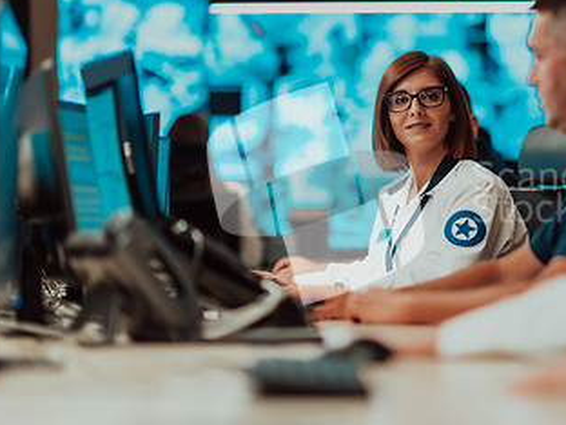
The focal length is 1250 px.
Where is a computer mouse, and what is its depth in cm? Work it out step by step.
Position in the image: (361, 351)
Edge pixels: (325, 355), (390, 351)
Size in the image = √((390 − 325)² + (355 − 351)²) = 65 px
Physical size ≈ 9.4 cm
Depth = focal length × physical size ÷ size in the image = 1250 × 9.4 ÷ 65 = 180.8 cm
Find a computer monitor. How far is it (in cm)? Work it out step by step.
Position in the image: (122, 129)
Edge pixels: (104, 59), (144, 217)
Size in the image = √((144 − 104)² + (217 − 59)²) = 163 px
Physical size ≈ 27.7 cm
Depth = focal length × physical size ÷ size in the image = 1250 × 27.7 ÷ 163 = 212.4 cm
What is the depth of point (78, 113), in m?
2.214
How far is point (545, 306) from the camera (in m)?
1.791
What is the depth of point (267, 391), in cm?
157.1
